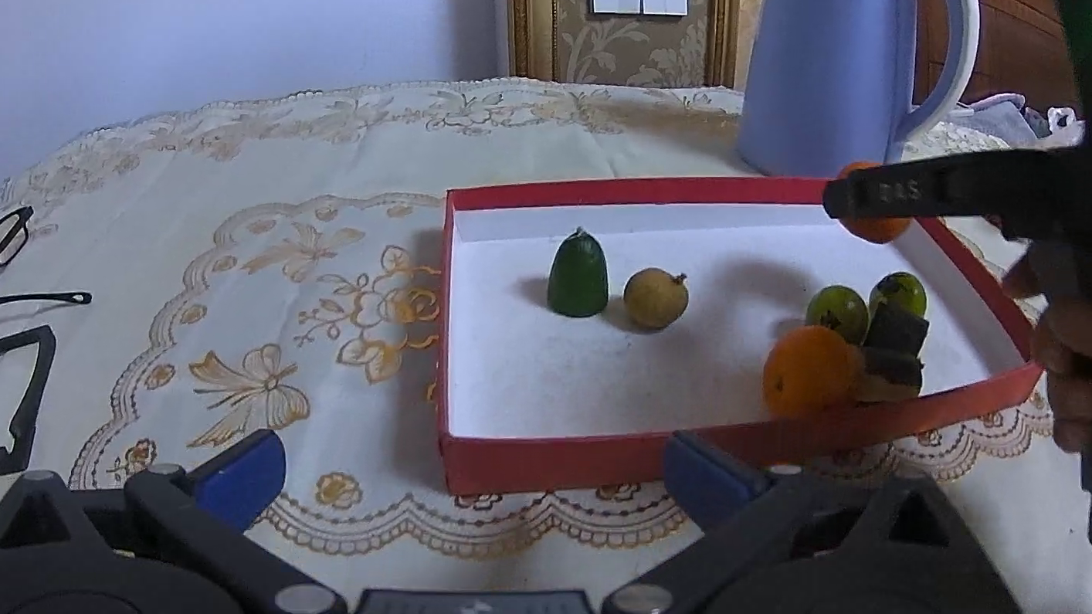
Compared with the dark green fruit at pixel (578, 268), does the blue kettle have more room between it and the photo's bottom edge?
Answer: yes
Sweeping the gripper from the image's left edge toward its right edge, which object does it meet first, the blue kettle or the dark green fruit at pixel (578, 268)?
Answer: the dark green fruit
